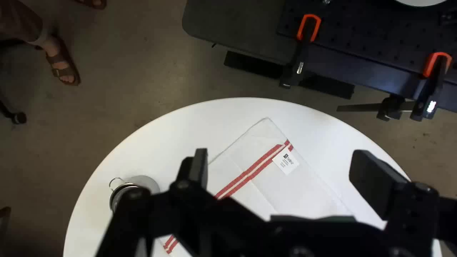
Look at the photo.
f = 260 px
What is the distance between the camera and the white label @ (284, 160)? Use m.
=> 0.608 m
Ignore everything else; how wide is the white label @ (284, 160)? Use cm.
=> 5.1 cm
